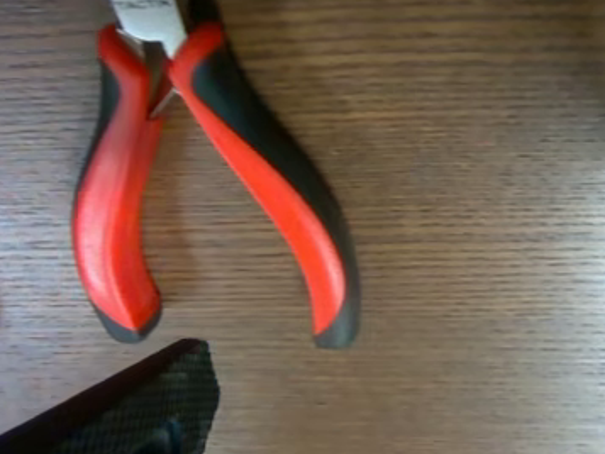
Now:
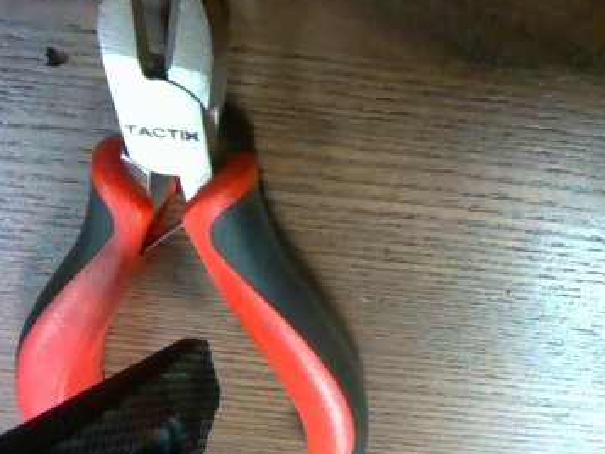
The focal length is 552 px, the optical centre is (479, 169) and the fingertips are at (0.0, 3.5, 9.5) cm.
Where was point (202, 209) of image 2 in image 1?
[184, 63]
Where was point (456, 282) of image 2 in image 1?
[406, 123]
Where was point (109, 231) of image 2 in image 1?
[118, 96]
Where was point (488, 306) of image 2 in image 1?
[438, 144]
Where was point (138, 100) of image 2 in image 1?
out of view
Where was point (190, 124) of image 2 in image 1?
out of view
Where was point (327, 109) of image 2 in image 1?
out of view
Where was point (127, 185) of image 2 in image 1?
[126, 55]
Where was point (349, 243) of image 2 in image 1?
[312, 99]
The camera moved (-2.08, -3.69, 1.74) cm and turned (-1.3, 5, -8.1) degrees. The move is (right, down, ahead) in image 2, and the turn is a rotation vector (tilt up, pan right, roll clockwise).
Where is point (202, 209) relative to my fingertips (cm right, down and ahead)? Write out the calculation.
Match in image 1: (184, 63)
Lens distortion: small
Corrected for the turn = (184, 63) rotated by (1.3, -5, 8.1) degrees = (137, -2)
Shift in y = -2 - 209 = -211 px
Pixels from centre = -2 - 169 = -171 px
Depth = (focal length × move down - pixels from centre × move ahead) / shift = (552 × (-3.69) - (-171) × 1.74) / (-211) = (-2036.88 - (-297.54)) / (-211) = -1739.34 / (-211) = 8.2 cm
Right of the camera = (x - centre x) × depth / focal length = (202 - 479) × 8.2 / 552 = -4.1 cm
Down from the camera = (y - centre y) × depth / focal length = (209 - 169) × 8.2 / 552 = 0.6 cm
Offset = (right, down, depth) - fingertips = (-4.1, 0.6, 8.2) - (0.0, 3.5, 9.5) = (-4.1, -2.9, -1.3) cm
Between the fingers? no
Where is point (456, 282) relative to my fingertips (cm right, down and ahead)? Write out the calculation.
Match in image 1: (406, 123)
Lens distortion: small
Corrected for the turn = (406, 123) rotated by (1.3, -5, 8.1) degrees = (365, 96)
Shift in y = 96 - 282 = -186 px
Pixels from centre = 96 - 169 = -73 px
Depth = (focal length × move down - pixels from centre × move ahead) / shift = (552 × (-3.69) - (-73) × 1.74) / (-186) = (-2036.88 - (-127.02)) / (-186) = -1909.86 / (-186) = 10.3 cm
Right of the camera = (x - centre x) × depth / focal length = (456 - 479) × 10.3 / 552 = -0.4 cm
Down from the camera = (y - centre y) × depth / focal length = (282 - 169) × 10.3 / 552 = 2.1 cm
Offset = (right, down, depth) - fingertips = (-0.4, 2.1, 10.3) - (0.0, 3.5, 9.5) = (-0.4, -1.4, 0.8) cm
Between the fingers? maybe
